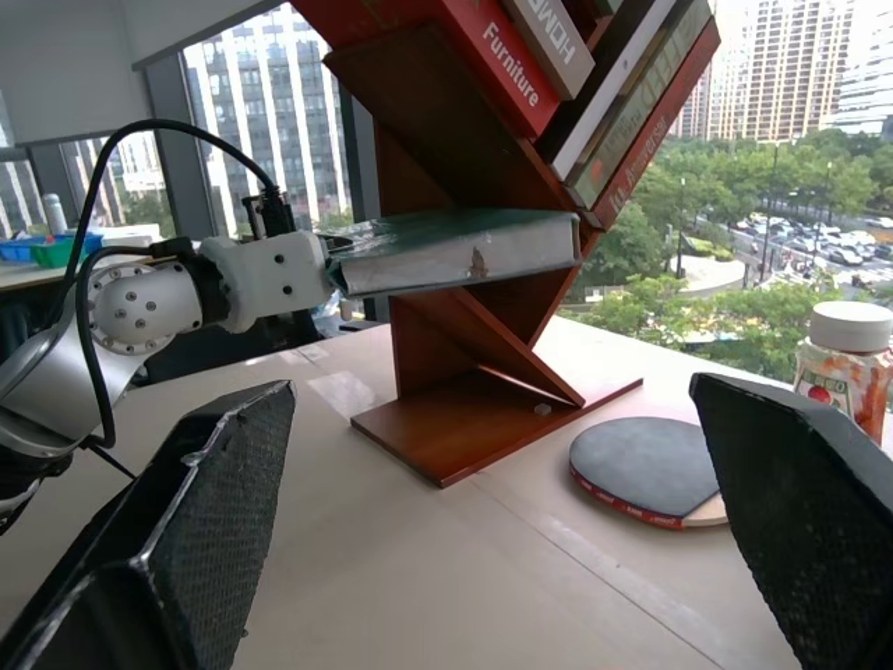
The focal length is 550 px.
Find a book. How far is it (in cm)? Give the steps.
Position in the image: (448, 247)
Edges: (332, 260), (576, 235)
Apparent size = √((576 − 332)² + (260 − 235)²) = 245 px
Physical size ≈ 15.8 cm
Distance = focal length × physical size / apparent size = 550 × 15.8 / 245 = 35.5 cm
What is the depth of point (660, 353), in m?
0.65
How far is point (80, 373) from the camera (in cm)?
29.3
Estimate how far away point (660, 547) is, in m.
0.36
